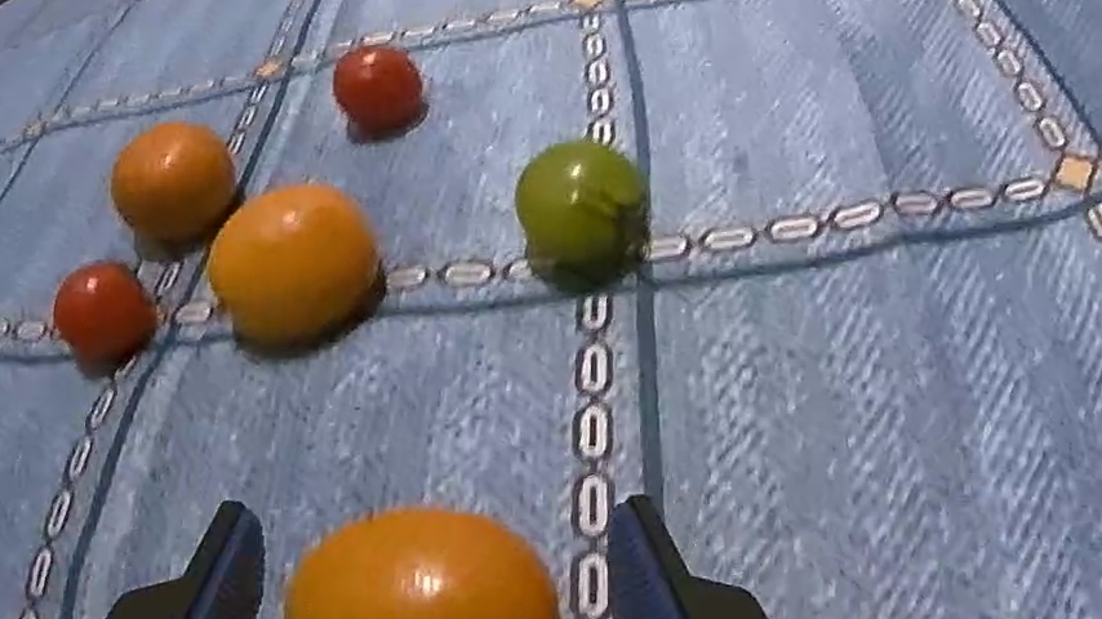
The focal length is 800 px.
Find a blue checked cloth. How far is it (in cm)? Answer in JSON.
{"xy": [1040, 332], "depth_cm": 12.9}
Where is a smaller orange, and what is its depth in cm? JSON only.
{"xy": [173, 181], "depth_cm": 22.3}
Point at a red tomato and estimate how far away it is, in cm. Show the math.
Pixel: (374, 81)
Edges: (333, 90), (422, 90)
Apparent size = 422 - 333 = 89 px
Real size: about 2.8 cm
Distance from the camera = focal length * real size / apparent size = 800 * 2.8 / 89 = 25.2 cm
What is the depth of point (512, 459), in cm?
15.6
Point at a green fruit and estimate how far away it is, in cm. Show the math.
Pixel: (582, 210)
Edges: (515, 204), (647, 204)
Apparent size = 647 - 515 = 132 px
Real size: about 2.9 cm
Distance from the camera = focal length * real size / apparent size = 800 * 2.9 / 132 = 17.6 cm
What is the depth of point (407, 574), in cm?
11.1
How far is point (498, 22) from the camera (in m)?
0.276
